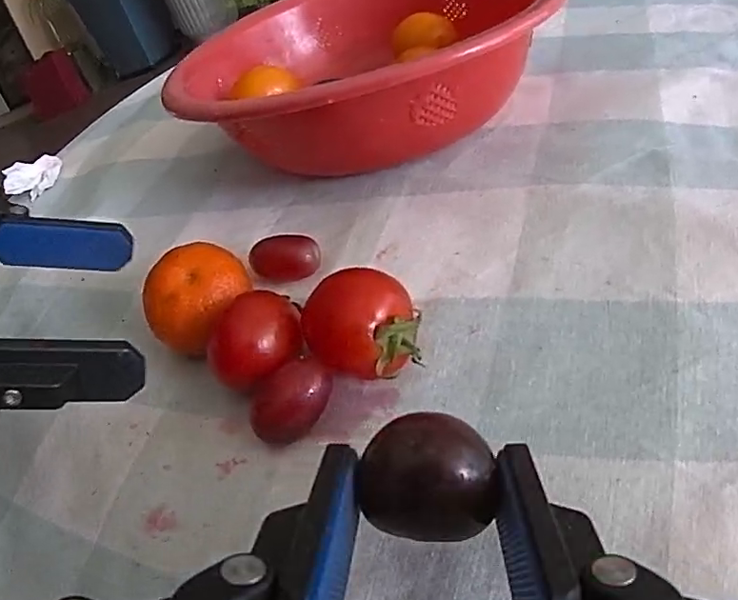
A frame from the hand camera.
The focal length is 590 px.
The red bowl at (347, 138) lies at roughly 8.6 inches from the camera.
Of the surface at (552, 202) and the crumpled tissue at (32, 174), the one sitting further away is the crumpled tissue at (32, 174).
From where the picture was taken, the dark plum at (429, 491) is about 4.2 inches away.
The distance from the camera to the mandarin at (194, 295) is 7.4 inches.
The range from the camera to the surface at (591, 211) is 7.6 inches.
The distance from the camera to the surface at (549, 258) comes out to 7.3 inches.
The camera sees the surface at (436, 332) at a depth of 7.1 inches.
